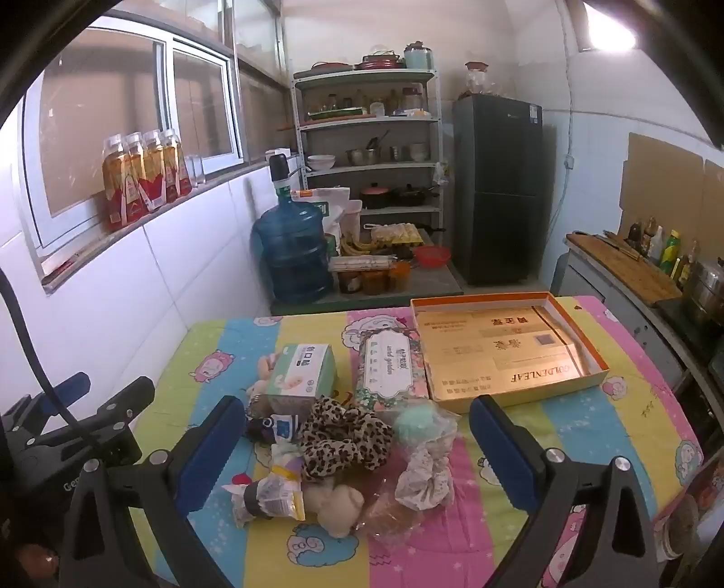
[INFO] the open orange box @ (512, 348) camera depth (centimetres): 39.7
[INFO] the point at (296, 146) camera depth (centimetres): 179.7
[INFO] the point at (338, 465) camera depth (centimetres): 22.7
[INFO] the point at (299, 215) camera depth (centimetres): 95.8
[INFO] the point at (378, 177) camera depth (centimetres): 204.2
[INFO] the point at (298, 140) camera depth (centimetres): 159.1
